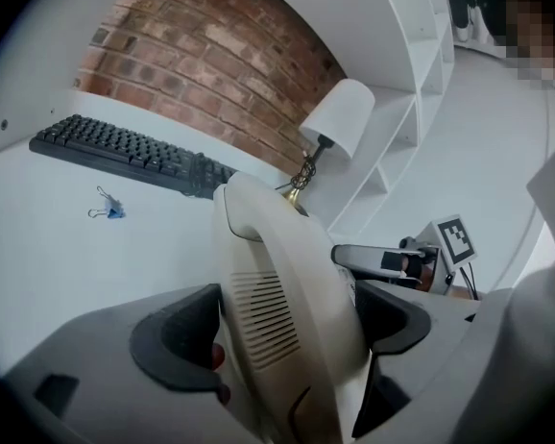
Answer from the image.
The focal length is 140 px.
How far does the surface at (354,115) sit from the surface at (378,125) (inches)? Format: JSON

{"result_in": 4.9}

Let me know the depth of the surface at (253,106). [inches] Format: JSON

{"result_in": 14.1}

depth from camera for the surface at (412,196)
[inches] Format: JSON

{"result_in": 19.8}

The surface at (335,196) — depth (inches)? Format: JSON

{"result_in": 15.1}

Which is closest to the camera between the surface at (300,121) and the surface at (378,125)? Format: JSON

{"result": "surface at (378,125)"}

the depth at the surface at (354,115) (inches)? Format: JSON

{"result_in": 9.8}

Is the surface at (340,141) in excess of 6 inches from the lens? Format: JSON

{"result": true}

Work out how far the surface at (335,196) is from the surface at (340,141). [inches] Format: JSON

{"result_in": 6.2}

